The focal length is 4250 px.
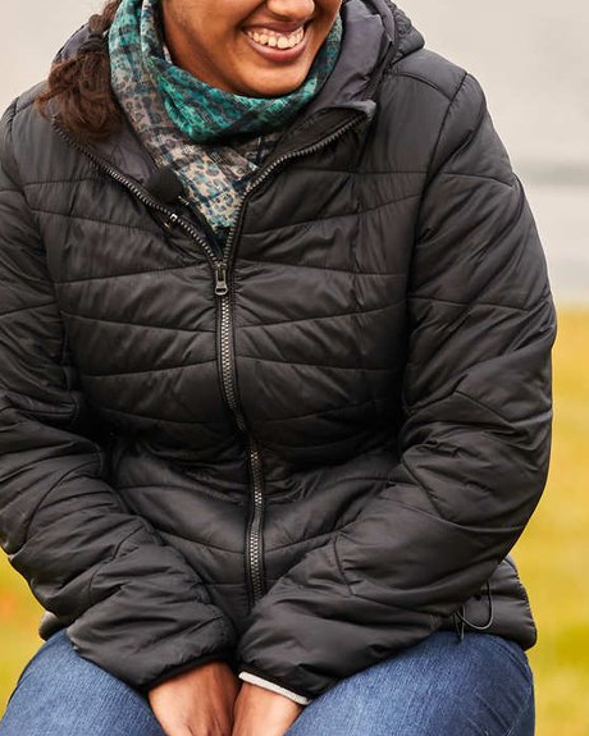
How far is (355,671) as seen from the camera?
16.9ft

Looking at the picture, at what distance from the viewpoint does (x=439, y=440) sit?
17.0 ft

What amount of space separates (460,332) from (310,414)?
0.22 metres

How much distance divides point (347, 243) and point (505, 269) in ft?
0.65

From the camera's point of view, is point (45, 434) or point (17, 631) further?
point (17, 631)

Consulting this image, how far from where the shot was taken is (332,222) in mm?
5279

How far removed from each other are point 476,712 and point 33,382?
2.54 feet

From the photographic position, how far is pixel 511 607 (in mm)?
5457

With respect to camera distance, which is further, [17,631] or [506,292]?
[17,631]

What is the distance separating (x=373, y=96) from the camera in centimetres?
534

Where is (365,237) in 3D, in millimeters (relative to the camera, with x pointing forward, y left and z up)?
(5252, -88, 161)

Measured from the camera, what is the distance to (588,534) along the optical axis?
12.8 m

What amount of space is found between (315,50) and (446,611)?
73 cm

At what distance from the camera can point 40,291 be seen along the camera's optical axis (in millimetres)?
5452

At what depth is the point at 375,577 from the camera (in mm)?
5104

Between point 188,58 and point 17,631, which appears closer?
point 188,58

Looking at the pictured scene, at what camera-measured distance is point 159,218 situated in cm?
532

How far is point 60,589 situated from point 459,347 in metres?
0.60

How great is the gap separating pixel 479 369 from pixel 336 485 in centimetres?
30

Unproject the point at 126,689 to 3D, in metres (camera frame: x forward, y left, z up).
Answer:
(5.20, 0.21, -0.39)

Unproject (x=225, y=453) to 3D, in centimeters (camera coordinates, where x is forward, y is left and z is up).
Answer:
(544, 9, -11)
